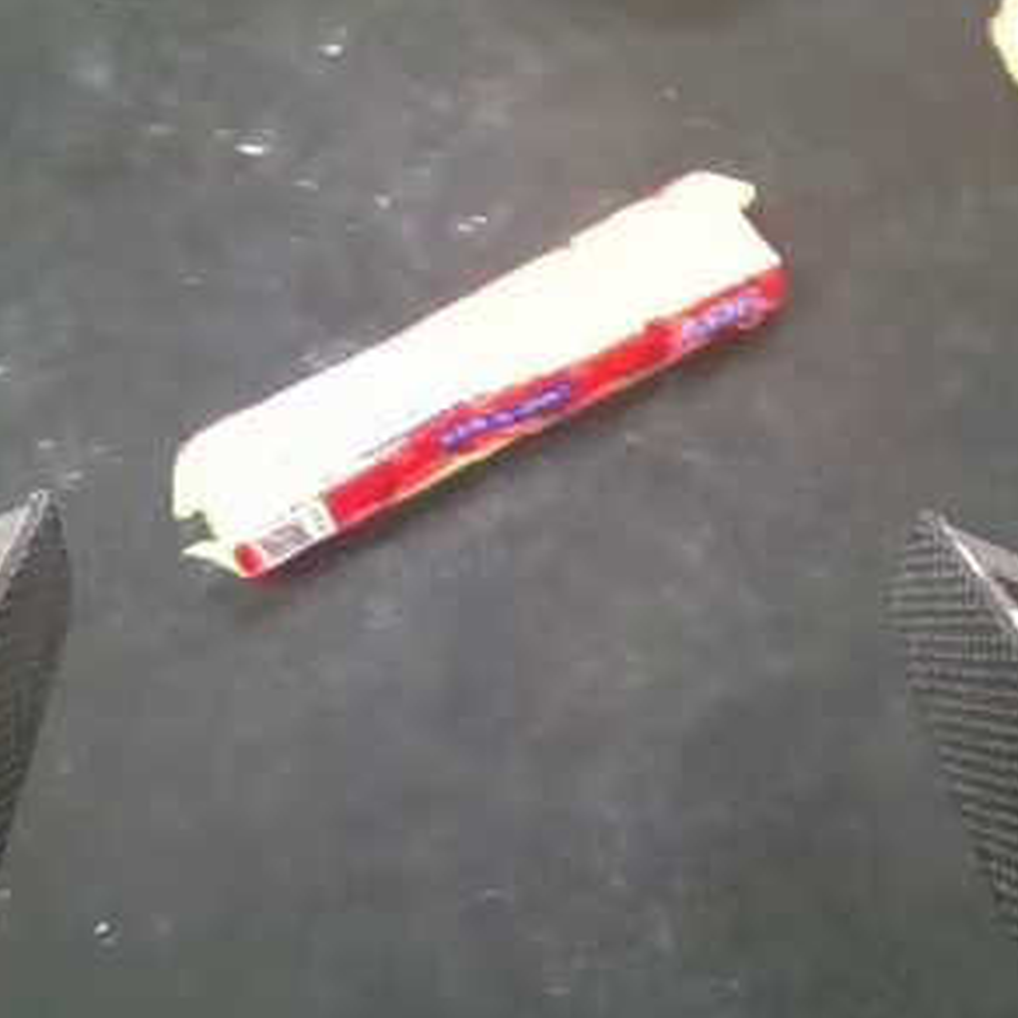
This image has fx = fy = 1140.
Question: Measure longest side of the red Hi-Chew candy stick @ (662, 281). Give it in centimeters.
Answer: 12.8

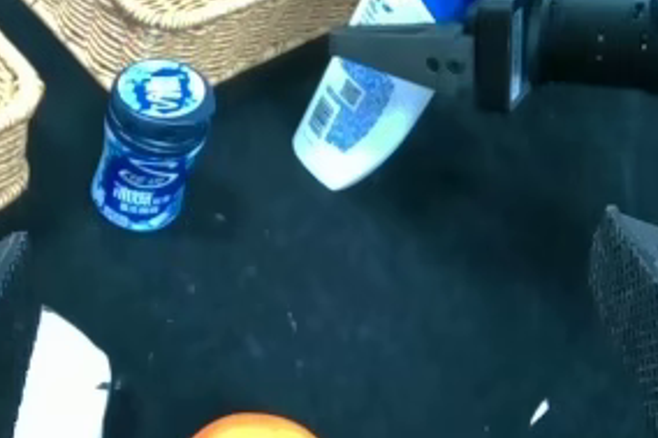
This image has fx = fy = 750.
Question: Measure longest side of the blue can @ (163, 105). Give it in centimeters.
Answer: 9.1

